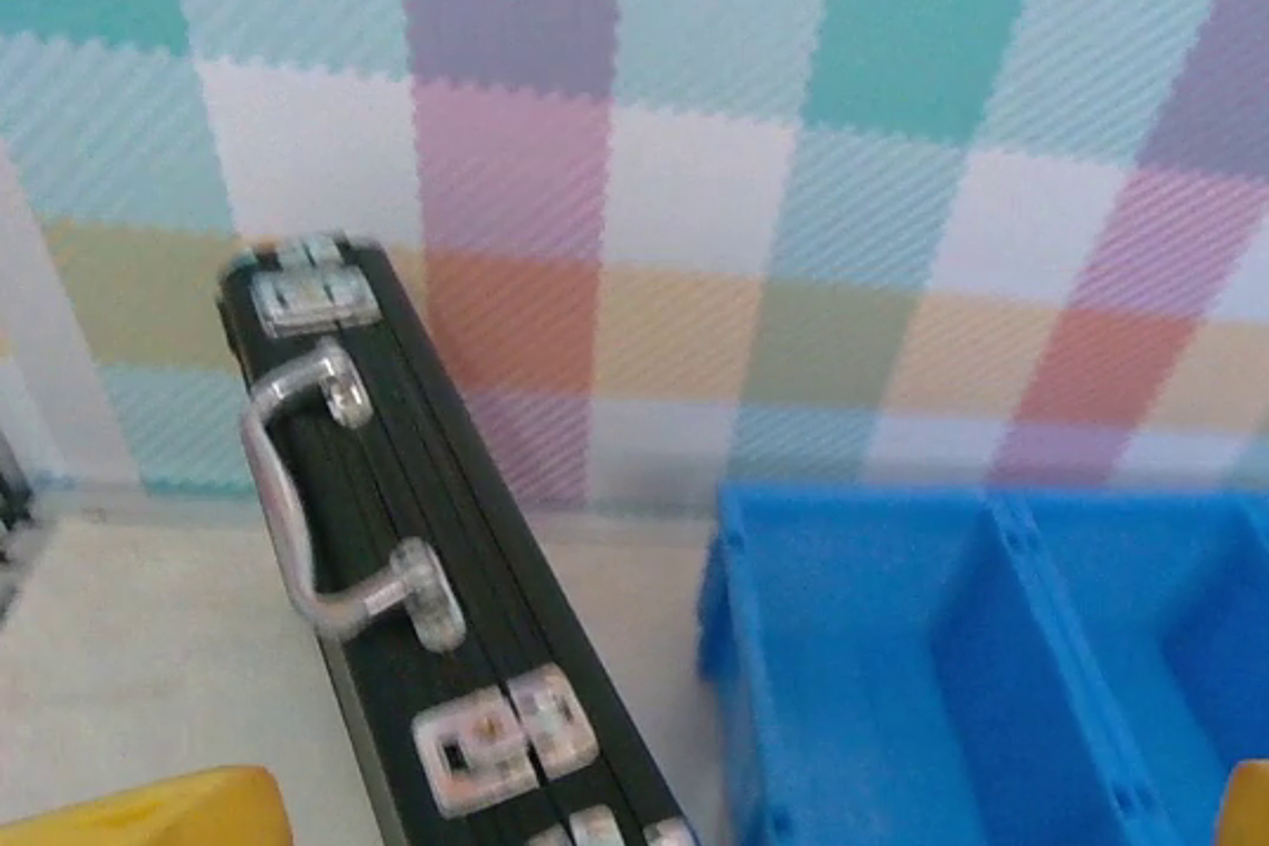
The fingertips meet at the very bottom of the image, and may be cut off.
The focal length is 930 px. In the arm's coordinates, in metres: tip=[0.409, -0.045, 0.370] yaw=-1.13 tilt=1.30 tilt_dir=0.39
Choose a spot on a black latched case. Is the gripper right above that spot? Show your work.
Black latched case: at (537, 837)
Spot straight below the gripper: below the picture
Gap right in the picture ≈ -0.026 m
Gap up in the picture ≈ 0.059 m
Picture right, in the arm's axes = (cos(yaw), sin(yaw)) = (cos(-1.13), sin(-1.13)) = (0.427, -0.904)
Picture up, in the arm's axes = (-sin(yaw), cos(yaw)) = (0.904, 0.427)
Move = gap right * picture right + gap up * picture up = -0.026 * (0.427, -0.904) + 0.059 * (0.904, 0.427) = (0.042, 0.049) m
Target = tip + move = (0.409, -0.045) + (0.042, 0.049) = (0.451, 0.004) m
Distance to move = sqrt(0.042^2 + 0.049^2) = 0.065 m
Lined up (within 0.02 m)? 0.065 >= 0.02, so no
